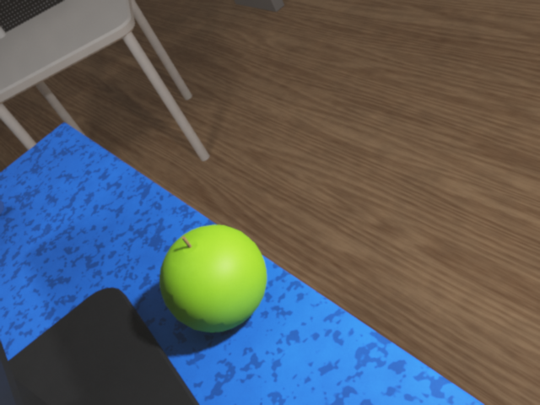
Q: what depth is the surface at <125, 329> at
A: I'd estimate 0.512 m.
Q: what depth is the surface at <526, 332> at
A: I'd estimate 1.100 m.
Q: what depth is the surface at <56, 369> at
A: I'd estimate 0.512 m.
